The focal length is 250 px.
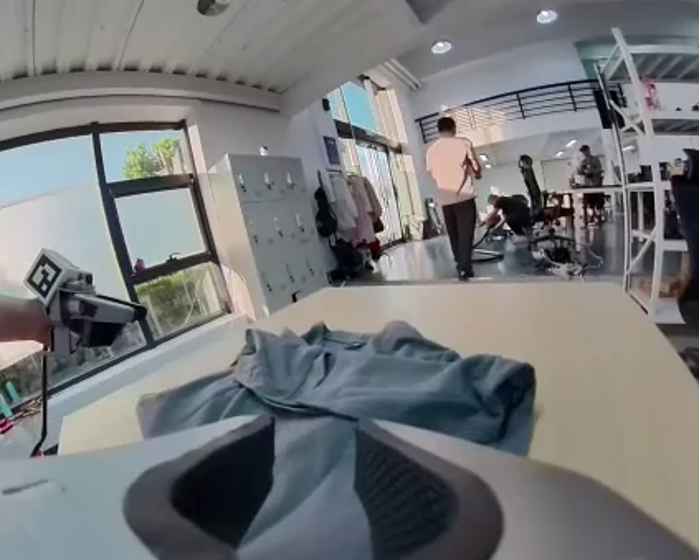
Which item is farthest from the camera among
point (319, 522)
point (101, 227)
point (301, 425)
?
point (101, 227)

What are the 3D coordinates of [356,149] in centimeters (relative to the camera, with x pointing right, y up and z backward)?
(17.0, 253.0, -457.0)

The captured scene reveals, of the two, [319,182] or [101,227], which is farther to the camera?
[319,182]

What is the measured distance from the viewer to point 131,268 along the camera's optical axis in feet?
5.577

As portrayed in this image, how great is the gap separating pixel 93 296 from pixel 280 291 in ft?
6.517

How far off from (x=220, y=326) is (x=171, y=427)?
7.154ft

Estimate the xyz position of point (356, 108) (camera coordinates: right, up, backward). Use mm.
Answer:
(225, 3736, -4880)

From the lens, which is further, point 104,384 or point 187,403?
point 104,384

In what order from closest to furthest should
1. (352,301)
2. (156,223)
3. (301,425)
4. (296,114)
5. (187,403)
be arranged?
(301,425) < (187,403) < (352,301) < (156,223) < (296,114)

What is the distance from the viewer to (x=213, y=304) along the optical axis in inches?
96.49

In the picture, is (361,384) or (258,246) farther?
(258,246)

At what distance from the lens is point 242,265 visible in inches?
84.76

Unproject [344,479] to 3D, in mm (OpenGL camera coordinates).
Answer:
(0, -179, -185)

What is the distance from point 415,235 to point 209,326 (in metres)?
4.723

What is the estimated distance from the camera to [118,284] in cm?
163.2

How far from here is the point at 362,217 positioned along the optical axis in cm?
350.3

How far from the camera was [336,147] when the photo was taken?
3774 millimetres

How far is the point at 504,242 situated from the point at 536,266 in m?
1.811

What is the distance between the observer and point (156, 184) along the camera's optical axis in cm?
188.8

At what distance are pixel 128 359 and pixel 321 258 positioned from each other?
7.110 feet

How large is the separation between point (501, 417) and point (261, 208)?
224.8cm

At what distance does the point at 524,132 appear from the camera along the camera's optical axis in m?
4.757

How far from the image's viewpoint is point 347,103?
15.159 feet
